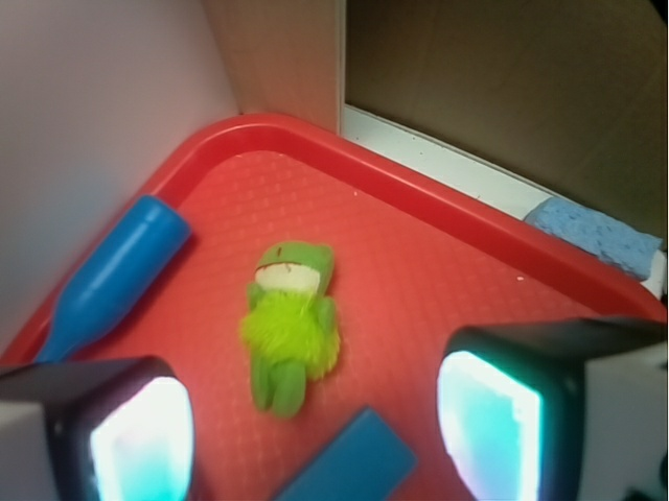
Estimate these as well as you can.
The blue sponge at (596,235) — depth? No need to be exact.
17 cm.
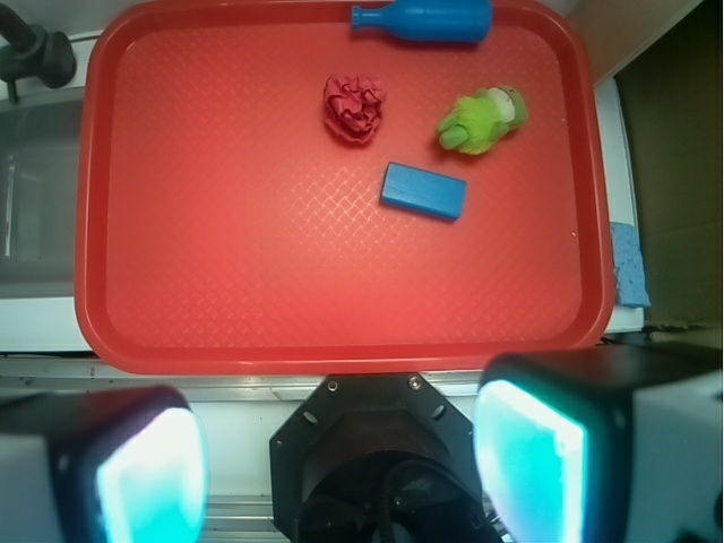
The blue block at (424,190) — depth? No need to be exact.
29 cm.
